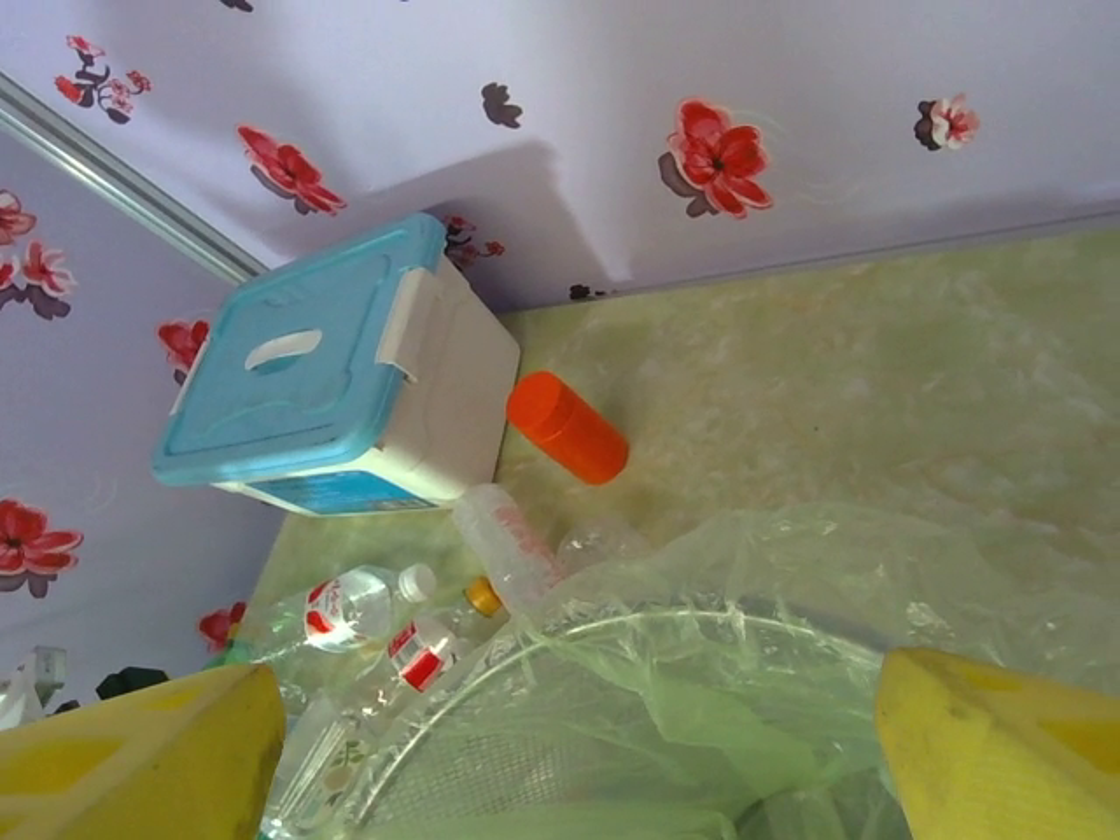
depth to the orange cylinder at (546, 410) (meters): 0.51
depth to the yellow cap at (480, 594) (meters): 0.55
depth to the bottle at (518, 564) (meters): 0.53
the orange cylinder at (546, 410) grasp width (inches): 2
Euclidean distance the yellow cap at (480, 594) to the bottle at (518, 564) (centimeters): 5
